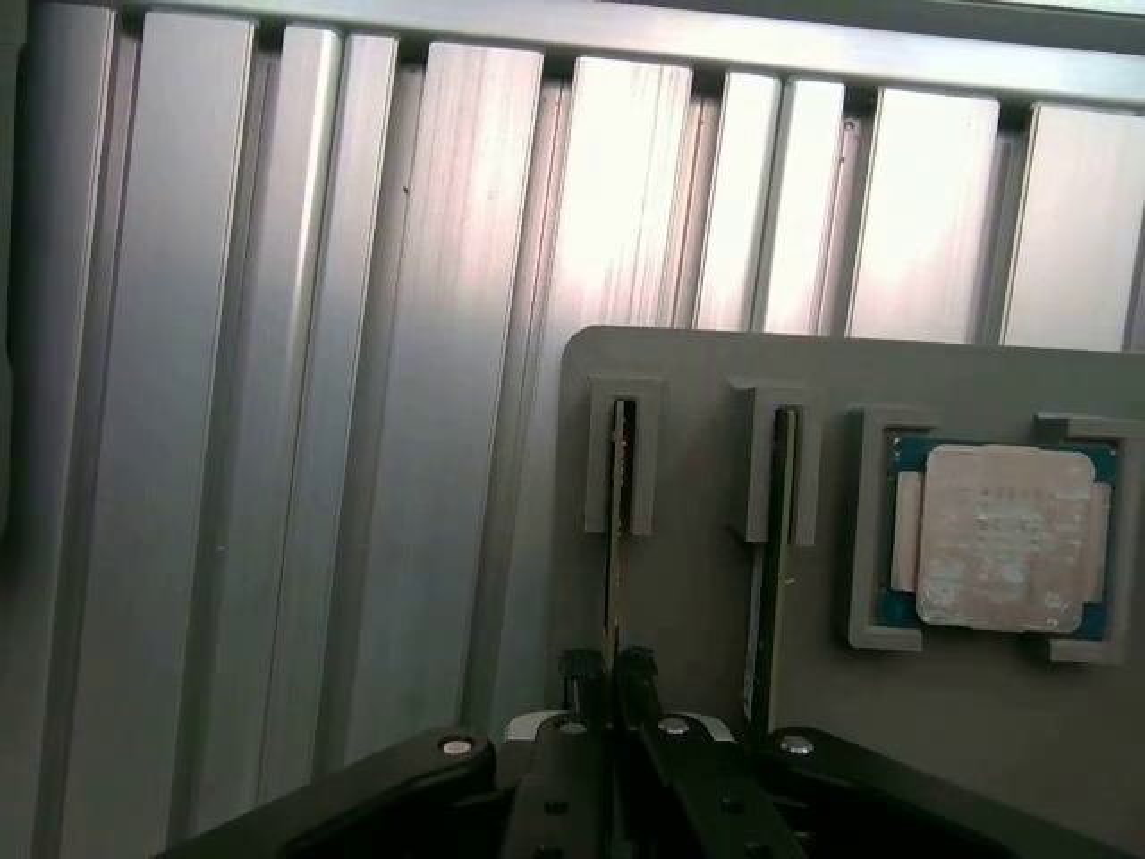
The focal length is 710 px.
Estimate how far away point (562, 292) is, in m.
0.188
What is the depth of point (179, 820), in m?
0.198
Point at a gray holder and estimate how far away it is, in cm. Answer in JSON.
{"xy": [691, 593], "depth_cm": 17.8}
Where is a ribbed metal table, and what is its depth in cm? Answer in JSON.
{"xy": [356, 358], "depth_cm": 19.1}
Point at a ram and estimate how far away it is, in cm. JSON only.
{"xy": [619, 518], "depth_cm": 16.2}
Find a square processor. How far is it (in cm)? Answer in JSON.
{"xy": [1002, 537], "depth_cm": 16.3}
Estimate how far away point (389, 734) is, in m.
0.193
